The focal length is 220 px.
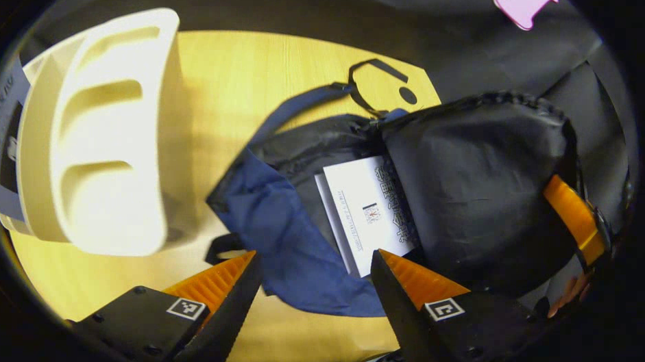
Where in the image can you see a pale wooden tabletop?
(291, 343)

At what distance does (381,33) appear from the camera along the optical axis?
1.187ft

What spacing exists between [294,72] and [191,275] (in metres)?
0.406

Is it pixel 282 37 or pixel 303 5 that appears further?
pixel 282 37

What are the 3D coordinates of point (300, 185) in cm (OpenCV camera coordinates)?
(-2.9, 0.7, 28.4)

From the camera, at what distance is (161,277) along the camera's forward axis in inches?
7.84

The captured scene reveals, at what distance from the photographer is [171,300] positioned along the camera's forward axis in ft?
0.212

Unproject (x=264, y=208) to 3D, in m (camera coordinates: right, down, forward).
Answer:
(-0.070, 0.038, 0.255)

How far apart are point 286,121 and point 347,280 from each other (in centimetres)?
26.9

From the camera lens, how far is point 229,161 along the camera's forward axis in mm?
279

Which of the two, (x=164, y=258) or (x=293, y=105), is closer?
(x=164, y=258)

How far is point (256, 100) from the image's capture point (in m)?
0.312

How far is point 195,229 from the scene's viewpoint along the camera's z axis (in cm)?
24.0

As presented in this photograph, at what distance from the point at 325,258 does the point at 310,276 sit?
0.113 ft

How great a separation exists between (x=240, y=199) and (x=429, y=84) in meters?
0.562

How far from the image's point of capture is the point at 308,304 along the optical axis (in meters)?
0.251

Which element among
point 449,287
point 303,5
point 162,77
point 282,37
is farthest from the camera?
point 282,37

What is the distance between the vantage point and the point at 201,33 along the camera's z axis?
0.297m
